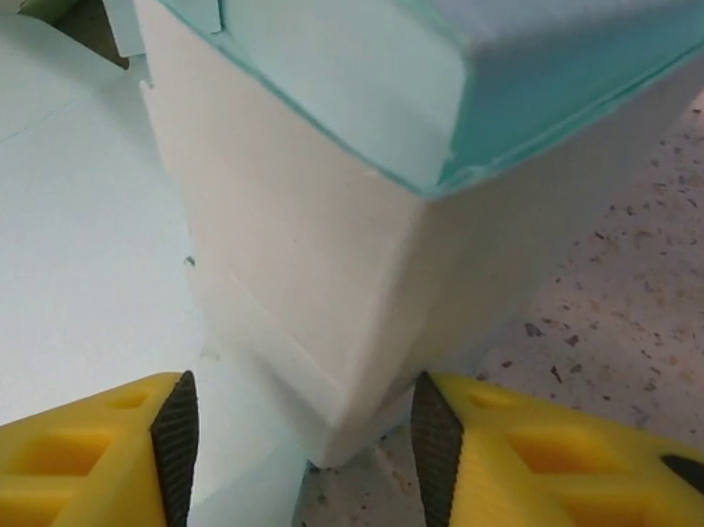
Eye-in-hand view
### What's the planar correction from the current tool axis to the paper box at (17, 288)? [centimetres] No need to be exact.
left: 9 centimetres, down: 3 centimetres

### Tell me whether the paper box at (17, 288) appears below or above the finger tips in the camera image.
above

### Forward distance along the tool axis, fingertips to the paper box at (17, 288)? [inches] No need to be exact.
3 inches

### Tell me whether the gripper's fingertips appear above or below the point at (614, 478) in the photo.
above

